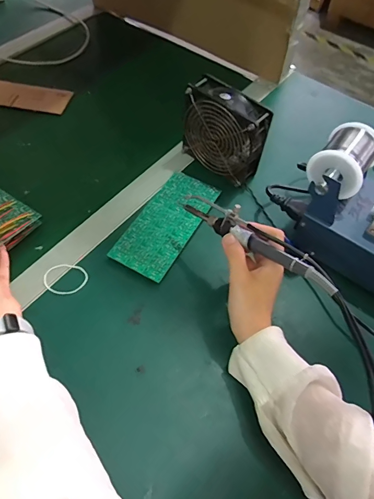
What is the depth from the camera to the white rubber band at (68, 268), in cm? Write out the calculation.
Edge pixels: (43, 279), (88, 279)
Real span parallel to the image plane ≈ 5.7 cm
Span in pixels = 88 − 43 = 45 px
Focal length ≈ 380 px
Distance = focal length × real span / span in pixels = 380 × 5.7 / 45 = 48.1 cm
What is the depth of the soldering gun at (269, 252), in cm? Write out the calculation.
Edge pixels: (195, 195), (331, 297)
Real span parallel to the image plane ≈ 18.0 cm
Span in pixels = √((331 − 195)² + (297 − 195)²) = 170 px
Distance = focal length × real span / span in pixels = 380 × 18.0 / 170 = 40.2 cm
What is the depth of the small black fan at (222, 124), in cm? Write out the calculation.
Edge pixels: (184, 94), (265, 143)
Real span parallel to the image plane ≈ 13.7 cm
Span in pixels = √((265 − 184)² + (143 − 94)²) = 95 px
Distance = focal length × real span / span in pixels = 380 × 13.7 / 95 = 54.8 cm
